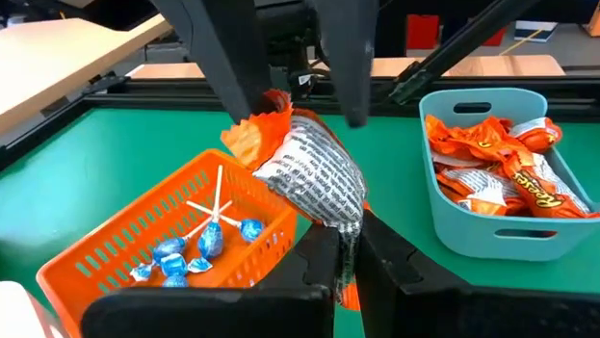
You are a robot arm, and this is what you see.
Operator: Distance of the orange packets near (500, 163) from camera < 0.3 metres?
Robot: yes
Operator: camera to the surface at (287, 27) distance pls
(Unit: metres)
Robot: 0.323 metres
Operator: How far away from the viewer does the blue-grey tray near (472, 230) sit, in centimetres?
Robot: 20.0 centimetres
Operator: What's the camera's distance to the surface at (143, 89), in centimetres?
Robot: 54.2 centimetres
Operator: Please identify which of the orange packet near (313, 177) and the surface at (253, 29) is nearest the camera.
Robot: the orange packet near (313, 177)
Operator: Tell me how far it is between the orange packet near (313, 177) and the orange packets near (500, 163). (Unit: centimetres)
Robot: 21.6 centimetres
